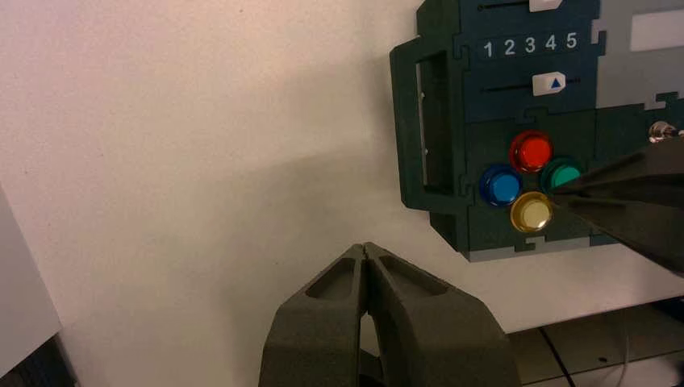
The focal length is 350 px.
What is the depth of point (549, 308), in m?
0.39
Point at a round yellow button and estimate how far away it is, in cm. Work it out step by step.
Pixel: (531, 210)
Edge pixels: (510, 212), (552, 212)
Size in pixels = 552 − 510 = 42 px
True size ≈ 3.1 cm
Distance from the camera = focal length × true size ÷ size in pixels = 350 × 3.1 ÷ 42 = 25.8 cm
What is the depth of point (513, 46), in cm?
24.4
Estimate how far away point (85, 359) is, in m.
0.38
